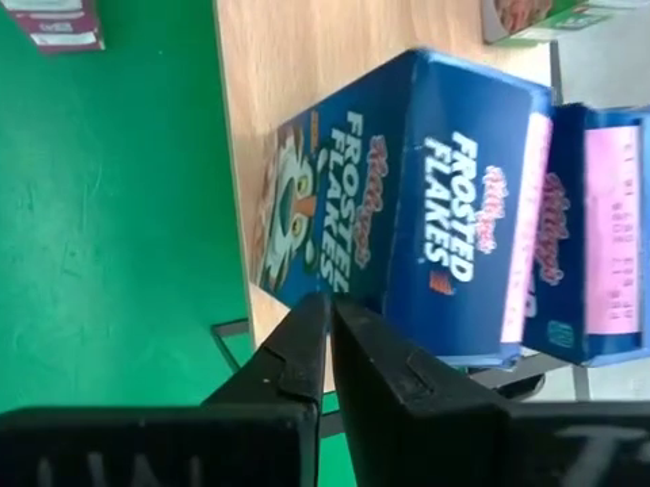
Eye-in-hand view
Input: How far from the camera would you say the spot at (x=125, y=112) is, in centimeters? Number only.
Output: 31.7
Input: Any idea how far the spot at (x=347, y=114) is from the spot at (x=354, y=102), in centimeters? Number only.
Output: 0.5
Input: If you measured from the camera, would the spot at (x=80, y=260) or the spot at (x=354, y=102) be closer?
Output: spot at (x=354, y=102)
Input: how far away is the spot at (x=29, y=275) from the camera in this shot
I need it in centimeters. Number only.
Output: 30.0
